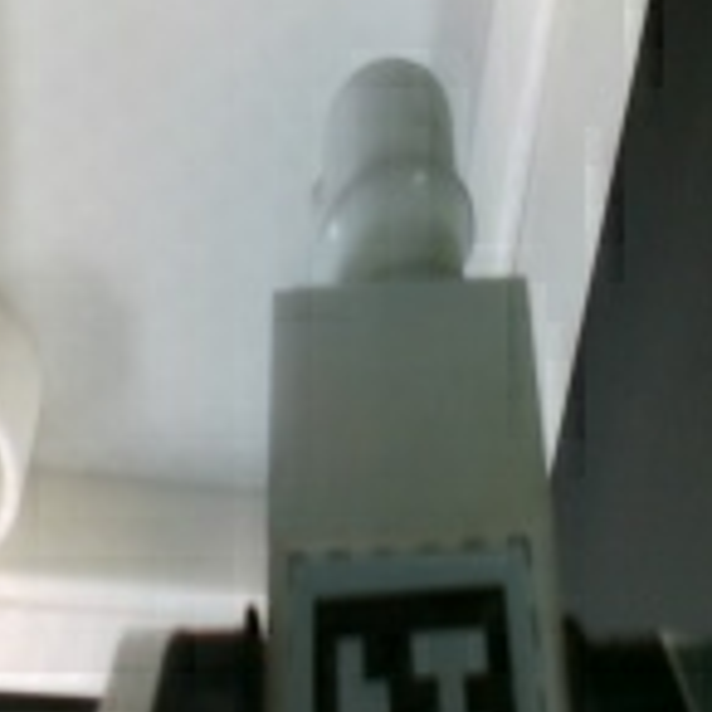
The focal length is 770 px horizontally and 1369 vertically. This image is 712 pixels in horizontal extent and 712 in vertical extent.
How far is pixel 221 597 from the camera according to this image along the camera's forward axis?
0.737 ft

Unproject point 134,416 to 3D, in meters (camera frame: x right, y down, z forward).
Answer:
(-0.067, 0.010, 0.235)

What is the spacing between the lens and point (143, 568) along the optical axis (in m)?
0.222

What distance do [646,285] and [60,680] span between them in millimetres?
188

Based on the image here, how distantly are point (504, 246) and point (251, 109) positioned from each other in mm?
71

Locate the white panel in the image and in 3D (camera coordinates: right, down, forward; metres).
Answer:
(148, 129), at (-0.056, -0.034, 0.205)

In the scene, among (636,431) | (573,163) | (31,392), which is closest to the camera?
(573,163)

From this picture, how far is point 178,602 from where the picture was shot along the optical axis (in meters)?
0.225

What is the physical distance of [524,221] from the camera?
19.5cm

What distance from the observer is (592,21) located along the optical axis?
0.589 feet

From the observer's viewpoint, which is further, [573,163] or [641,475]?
[641,475]

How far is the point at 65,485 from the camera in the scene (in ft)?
0.763

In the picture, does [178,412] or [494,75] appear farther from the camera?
[178,412]

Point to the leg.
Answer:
(407,421)

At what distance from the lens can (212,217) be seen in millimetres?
216

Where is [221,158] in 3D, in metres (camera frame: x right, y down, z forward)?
(-0.037, -0.031, 0.210)

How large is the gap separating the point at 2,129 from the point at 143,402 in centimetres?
6.0

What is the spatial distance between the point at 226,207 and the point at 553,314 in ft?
0.299

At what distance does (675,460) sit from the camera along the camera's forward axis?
26.4 cm
